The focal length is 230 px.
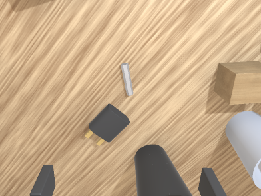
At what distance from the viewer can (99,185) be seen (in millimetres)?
398

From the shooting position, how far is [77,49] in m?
0.288

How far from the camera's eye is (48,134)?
0.338 meters

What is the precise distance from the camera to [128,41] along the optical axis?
293 millimetres

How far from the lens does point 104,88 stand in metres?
0.318

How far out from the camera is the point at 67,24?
27.3 cm

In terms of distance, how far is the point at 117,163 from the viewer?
15.00 inches

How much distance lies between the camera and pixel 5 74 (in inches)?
11.34

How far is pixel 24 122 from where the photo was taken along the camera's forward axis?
323 mm

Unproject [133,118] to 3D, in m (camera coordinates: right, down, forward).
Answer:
(0.003, 0.030, 0.347)
